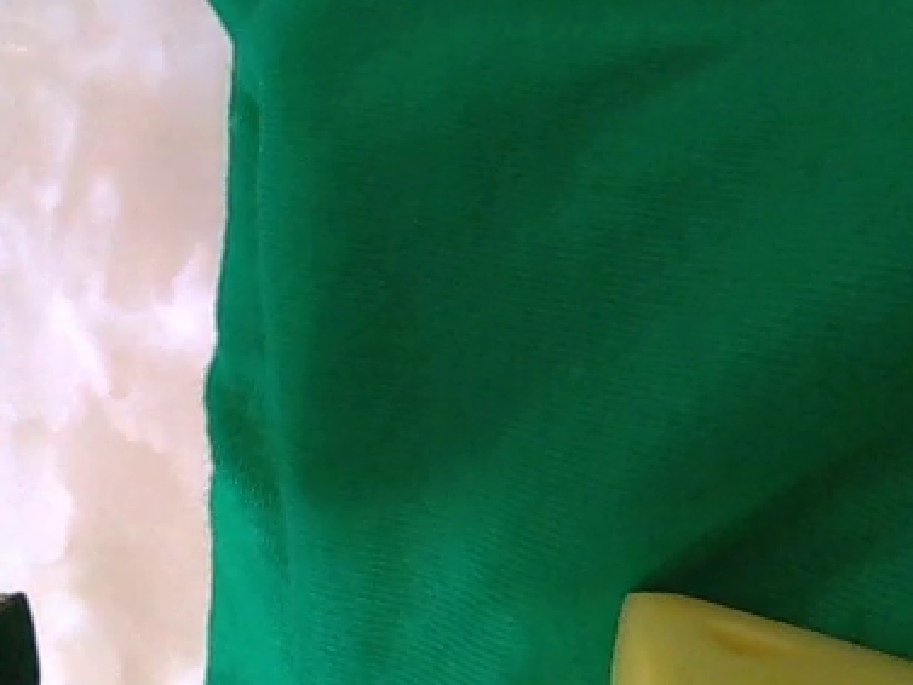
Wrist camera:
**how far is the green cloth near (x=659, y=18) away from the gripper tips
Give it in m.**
Around 0.072 m

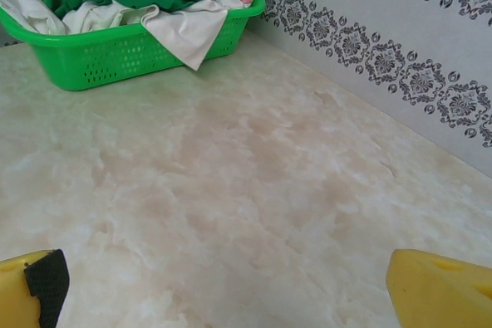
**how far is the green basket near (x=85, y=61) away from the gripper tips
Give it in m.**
Around 0.379 m

